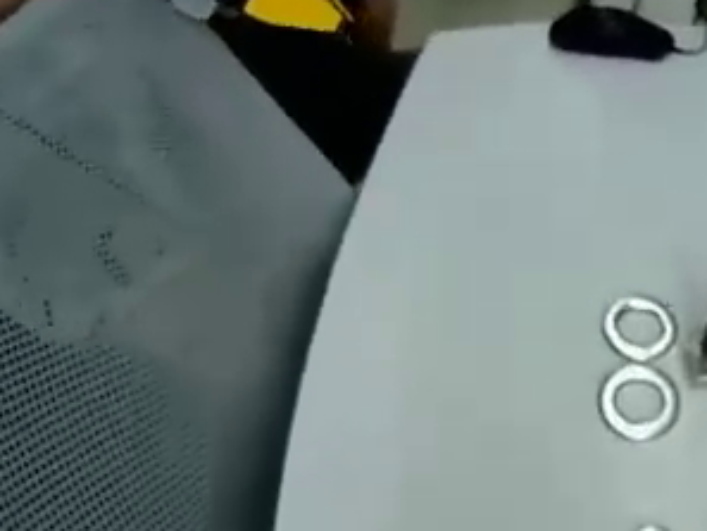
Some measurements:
Let me check the distance from point (x=403, y=165) to point (x=686, y=305). (in mm)
Approximately 211 millimeters.
What's the 3D distance point (x=332, y=434) to point (x=148, y=517)? (in mm)
Approximately 104 millimeters.
Kindly provide the distance between point (x=677, y=365) and point (x=448, y=360). (in mm)
Approximately 108 millimeters.
Distance of point (x=448, y=360) from the lens? (in mm)
Approximately 234 millimeters.
Find the distance between point (x=332, y=434) and the camera. (in mm)
Approximately 232 millimeters.
Of point (x=403, y=165) and point (x=677, y=365), which one is farther from the camera?
Point (x=403, y=165).
distance camera point (x=148, y=517)
(in mm)
Approximately 210 millimeters.
Say the depth of point (x=686, y=305). (in mm)
Approximately 204 millimeters.
